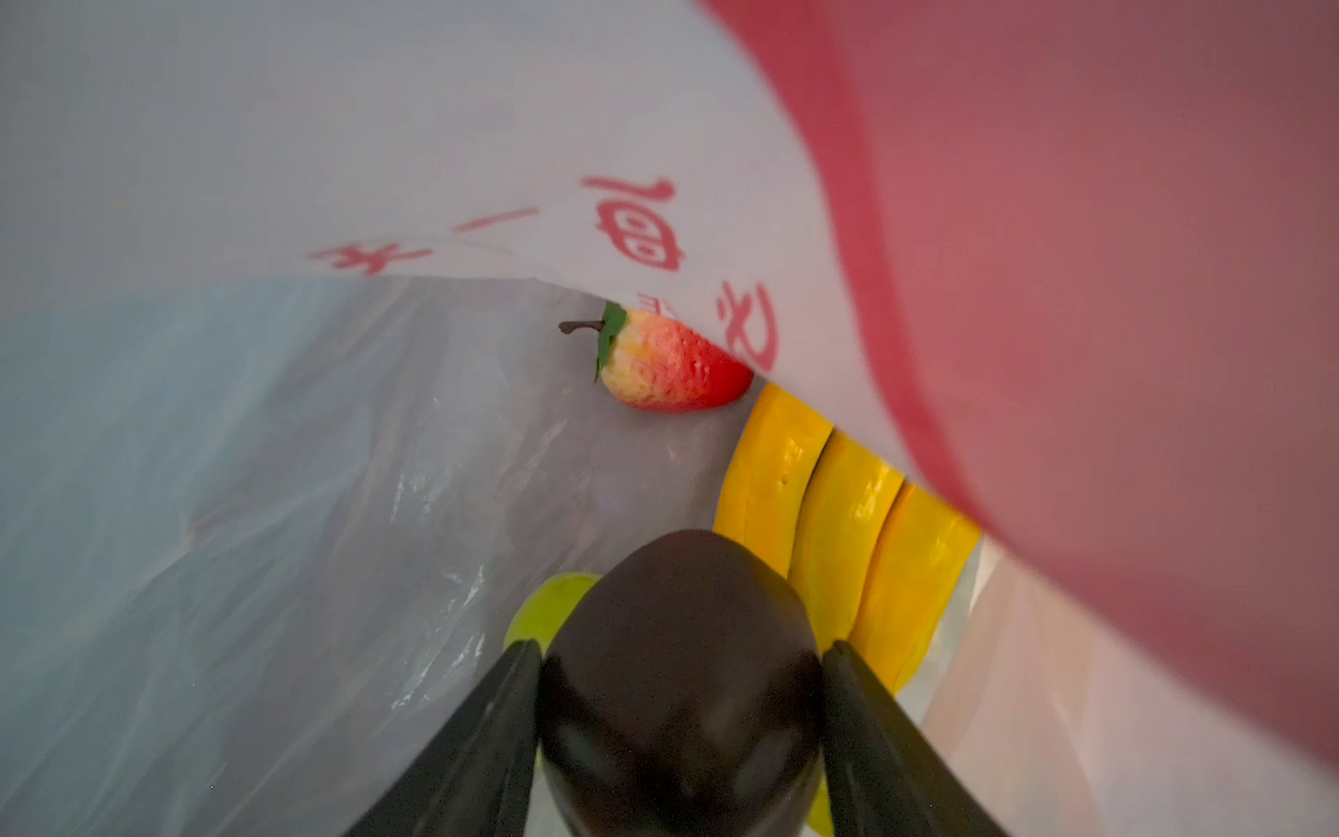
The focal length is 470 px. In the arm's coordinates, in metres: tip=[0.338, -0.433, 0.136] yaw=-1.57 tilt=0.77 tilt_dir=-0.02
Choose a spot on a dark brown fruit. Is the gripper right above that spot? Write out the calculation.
Dark brown fruit: pixel (681, 696)
Where the gripper would land: (674, 675)
Offset right in the image ≈ 0.001 m
Offset up in the image ≈ 0.000 m
Image right, in the arm's axes = (cos(yaw), sin(yaw)) = (cos(-1.57), sin(-1.57)) = (0.001, -1.000)
Image up, in the arm's axes = (-sin(yaw), cos(yaw)) = (1.000, 0.001)
Move = offset right · image right + offset up · image up = 0.001 · (0.001, -1.000) + 0.000 · (1.000, 0.001) = (0.000, -0.001) m
Goal = tip + move = (0.338, -0.433) + (0.000, -0.001) = (0.338, -0.434) m
Distance to move = √(0.000² + (-0.001)²) = 0.001 m
Lined up (within 0.02 m)? 0.001 < 0.02, so yes
